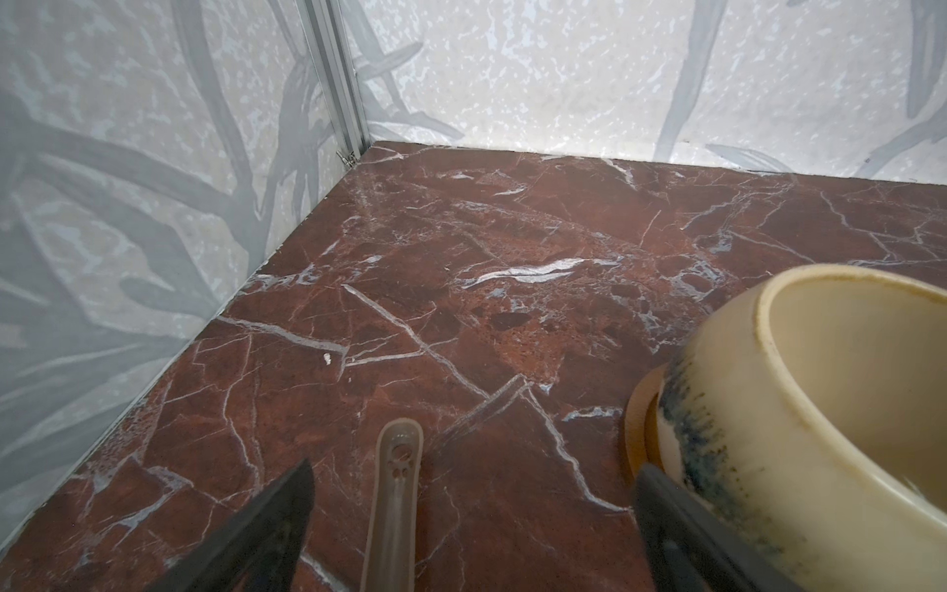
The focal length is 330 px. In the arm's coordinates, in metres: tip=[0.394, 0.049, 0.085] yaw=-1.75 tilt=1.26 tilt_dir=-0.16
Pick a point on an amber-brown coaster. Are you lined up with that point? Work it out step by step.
Amber-brown coaster: at (637, 425)
Spot straight below the gripper: (477, 547)
Error right in the picture ≈ 0.083 m
Error up in the picture ≈ 0.046 m
Picture right, in the arm's axes = (cos(yaw), sin(yaw)) = (cos(-1.75), sin(-1.75)) = (-0.178, -0.984)
Picture up, in the arm's axes = (-sin(yaw), cos(yaw)) = (0.984, -0.178)
Move = error right · picture right + error up · picture up = 0.083 · (-0.178, -0.984) + 0.046 · (0.984, -0.178) = (0.030, -0.090) m
New position = tip + move = (0.394, 0.049) + (0.030, -0.090) = (0.424, -0.041) m
Length of the move = √(0.030² + (-0.090)²) = 0.095 m
Lined up (within 0.02 m)? 0.095 ≥ 0.02, so no
